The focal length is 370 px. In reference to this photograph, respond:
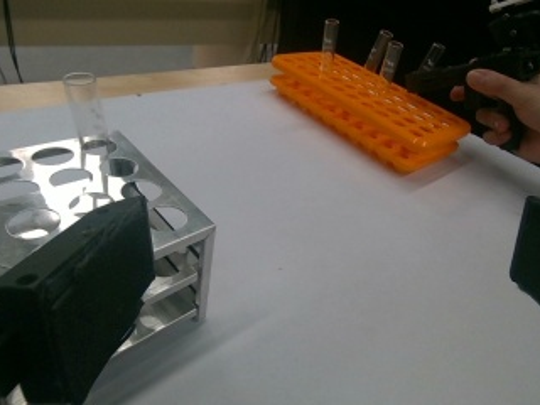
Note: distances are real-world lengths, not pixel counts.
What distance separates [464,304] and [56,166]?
27.7 centimetres

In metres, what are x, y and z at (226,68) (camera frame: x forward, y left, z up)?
(0.602, 0.069, 0.220)

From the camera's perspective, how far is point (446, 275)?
0.28m

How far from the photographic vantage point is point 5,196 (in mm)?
174

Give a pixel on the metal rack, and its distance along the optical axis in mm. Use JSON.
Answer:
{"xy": [39, 203], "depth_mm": 166}

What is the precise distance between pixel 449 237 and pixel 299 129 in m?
0.21

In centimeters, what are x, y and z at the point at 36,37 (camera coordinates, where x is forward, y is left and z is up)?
(132.3, 81.7, 57.8)

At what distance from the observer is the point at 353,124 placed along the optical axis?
0.43m

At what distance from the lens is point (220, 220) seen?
0.29m

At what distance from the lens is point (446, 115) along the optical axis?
429 mm

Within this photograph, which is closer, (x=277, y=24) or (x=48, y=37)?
(x=48, y=37)

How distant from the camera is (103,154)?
0.20m

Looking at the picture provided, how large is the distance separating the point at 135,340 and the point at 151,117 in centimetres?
26.4

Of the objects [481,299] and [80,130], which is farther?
[481,299]

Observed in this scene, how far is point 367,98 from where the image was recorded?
0.42 metres

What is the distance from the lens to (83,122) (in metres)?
0.20

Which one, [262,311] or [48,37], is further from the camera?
[48,37]

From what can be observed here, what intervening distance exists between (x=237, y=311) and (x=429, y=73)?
36.6cm
